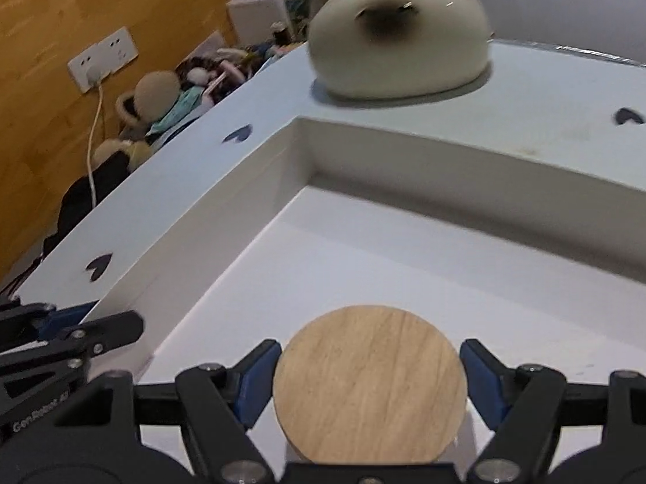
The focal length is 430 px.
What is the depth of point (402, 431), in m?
0.10
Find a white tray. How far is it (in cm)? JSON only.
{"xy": [567, 267], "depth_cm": 22.1}
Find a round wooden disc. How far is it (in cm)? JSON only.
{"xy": [369, 387], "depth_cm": 11.4}
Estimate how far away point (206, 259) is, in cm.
25.7
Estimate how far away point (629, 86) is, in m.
0.34
